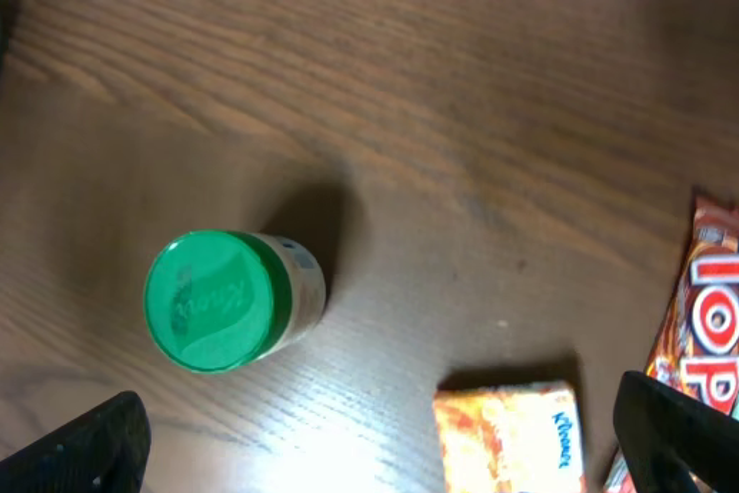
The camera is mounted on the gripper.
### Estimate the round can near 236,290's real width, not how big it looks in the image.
~6.0 centimetres

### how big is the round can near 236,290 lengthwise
~9.4 centimetres

